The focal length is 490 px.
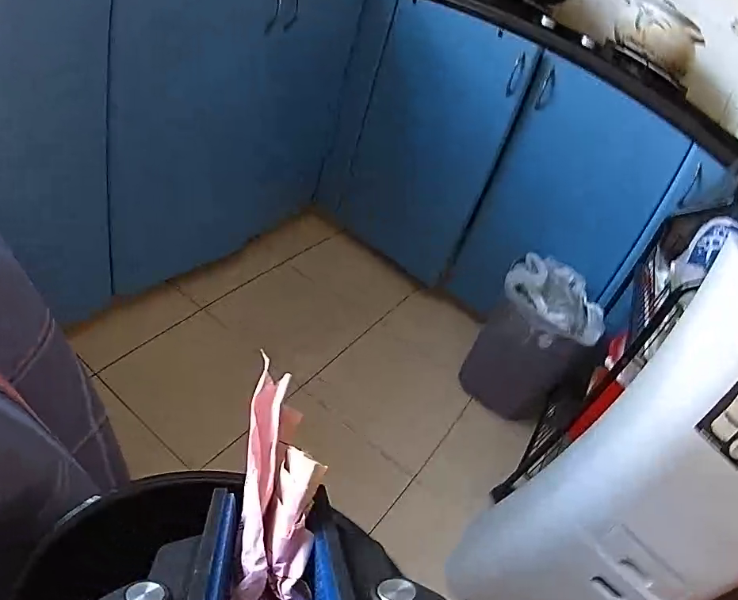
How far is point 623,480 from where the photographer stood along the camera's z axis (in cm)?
50.2

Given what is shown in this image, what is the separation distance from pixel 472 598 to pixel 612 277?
778 mm

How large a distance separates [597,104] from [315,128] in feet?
2.34

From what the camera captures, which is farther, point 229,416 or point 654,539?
point 229,416

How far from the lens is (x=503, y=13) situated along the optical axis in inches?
37.44

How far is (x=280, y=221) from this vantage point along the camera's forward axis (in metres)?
1.41

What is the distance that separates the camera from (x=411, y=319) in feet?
4.20

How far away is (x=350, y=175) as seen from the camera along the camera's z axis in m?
1.36

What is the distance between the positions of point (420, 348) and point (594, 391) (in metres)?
0.54

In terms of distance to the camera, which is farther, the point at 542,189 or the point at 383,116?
the point at 383,116

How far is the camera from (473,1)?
38.13 inches

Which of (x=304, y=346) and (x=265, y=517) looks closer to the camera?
(x=265, y=517)

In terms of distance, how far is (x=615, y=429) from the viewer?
556mm

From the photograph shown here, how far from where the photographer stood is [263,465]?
10.2 centimetres

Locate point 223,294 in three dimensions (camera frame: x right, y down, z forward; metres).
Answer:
(-0.341, -0.017, 1.117)

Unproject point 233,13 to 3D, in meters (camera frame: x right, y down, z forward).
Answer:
(-0.214, -0.538, 0.763)

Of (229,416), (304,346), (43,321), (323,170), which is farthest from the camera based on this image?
(323,170)

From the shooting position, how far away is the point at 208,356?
0.97 metres

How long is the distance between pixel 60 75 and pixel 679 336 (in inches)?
35.04

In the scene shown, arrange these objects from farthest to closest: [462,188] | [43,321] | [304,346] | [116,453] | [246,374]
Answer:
[462,188], [304,346], [246,374], [116,453], [43,321]

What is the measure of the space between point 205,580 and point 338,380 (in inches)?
38.40

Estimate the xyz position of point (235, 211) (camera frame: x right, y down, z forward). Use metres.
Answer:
(-0.314, -0.220, 1.134)

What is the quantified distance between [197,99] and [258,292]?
50.0cm
